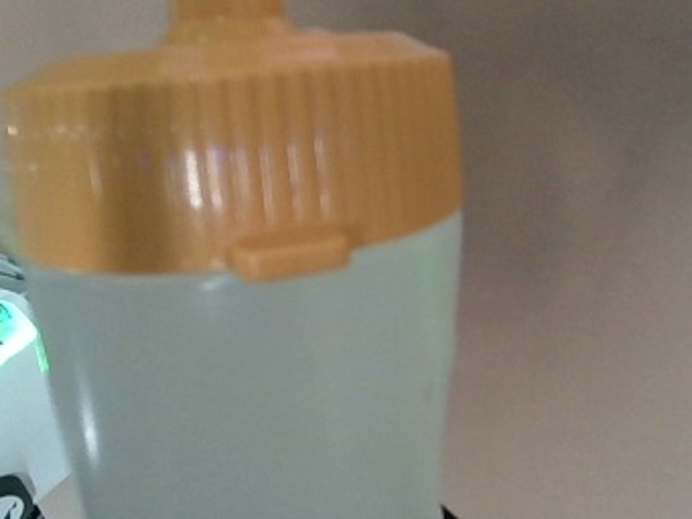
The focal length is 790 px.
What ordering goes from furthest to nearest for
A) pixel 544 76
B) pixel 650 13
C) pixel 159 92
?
pixel 544 76
pixel 650 13
pixel 159 92

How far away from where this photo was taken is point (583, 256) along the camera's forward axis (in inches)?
11.92

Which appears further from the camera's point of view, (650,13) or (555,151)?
(555,151)

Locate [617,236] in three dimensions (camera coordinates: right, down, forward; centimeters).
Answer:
(10.1, -0.9, 28.8)

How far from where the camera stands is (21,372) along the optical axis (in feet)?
1.870

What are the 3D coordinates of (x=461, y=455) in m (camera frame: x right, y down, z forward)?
(0.063, 0.106, 0.431)

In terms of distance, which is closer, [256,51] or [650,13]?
[256,51]

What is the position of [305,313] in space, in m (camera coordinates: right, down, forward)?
(-0.004, 0.005, 0.081)

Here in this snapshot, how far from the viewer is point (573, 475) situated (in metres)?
0.391

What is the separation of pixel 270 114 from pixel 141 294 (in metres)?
0.023

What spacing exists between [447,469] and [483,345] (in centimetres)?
11.2

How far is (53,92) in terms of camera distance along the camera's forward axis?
0.078m

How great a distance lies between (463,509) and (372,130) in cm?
42.1

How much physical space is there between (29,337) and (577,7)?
18.58 inches

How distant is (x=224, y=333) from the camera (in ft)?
0.267

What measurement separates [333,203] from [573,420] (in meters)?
0.316

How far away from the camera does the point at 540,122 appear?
0.903ft

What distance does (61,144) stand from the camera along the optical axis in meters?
0.079

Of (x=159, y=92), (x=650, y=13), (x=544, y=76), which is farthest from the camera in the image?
(x=544, y=76)

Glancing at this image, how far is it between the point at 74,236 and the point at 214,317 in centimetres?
1.6

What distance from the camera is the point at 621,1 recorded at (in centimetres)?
23.3

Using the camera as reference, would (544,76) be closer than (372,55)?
No

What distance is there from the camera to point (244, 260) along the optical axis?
0.253 ft
